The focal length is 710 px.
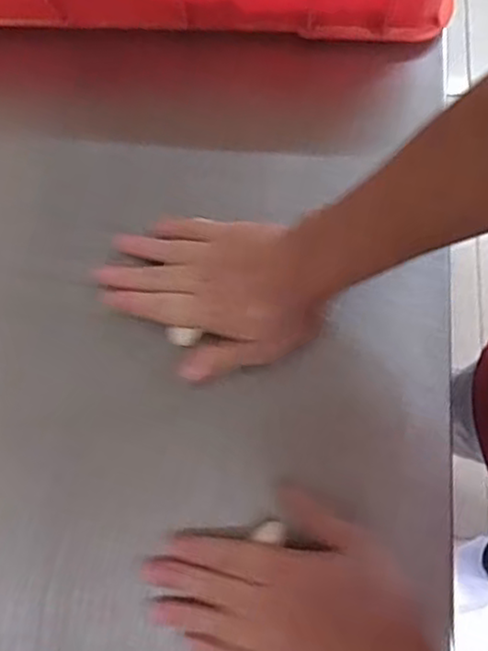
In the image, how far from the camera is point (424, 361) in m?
0.565

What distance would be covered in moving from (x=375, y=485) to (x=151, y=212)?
0.279 metres

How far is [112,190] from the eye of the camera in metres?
0.593

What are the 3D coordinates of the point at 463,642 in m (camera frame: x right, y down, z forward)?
(0.391, 0.547, 1.362)

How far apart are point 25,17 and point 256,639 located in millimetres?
545

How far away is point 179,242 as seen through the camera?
574 millimetres

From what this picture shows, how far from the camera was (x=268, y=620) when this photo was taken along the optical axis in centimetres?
51.3

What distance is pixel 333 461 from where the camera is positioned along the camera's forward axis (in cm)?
57.0

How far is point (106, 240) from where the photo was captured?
0.586 meters

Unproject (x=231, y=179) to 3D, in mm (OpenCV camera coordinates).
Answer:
(-11, -127, 595)

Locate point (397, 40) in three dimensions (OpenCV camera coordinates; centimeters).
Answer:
(14.0, -26.1, 61.8)

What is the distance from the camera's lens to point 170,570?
1.794 ft

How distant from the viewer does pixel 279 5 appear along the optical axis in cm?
59.1

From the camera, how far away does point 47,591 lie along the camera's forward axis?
568mm

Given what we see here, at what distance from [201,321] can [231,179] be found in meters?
0.129

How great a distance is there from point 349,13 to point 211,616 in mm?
491
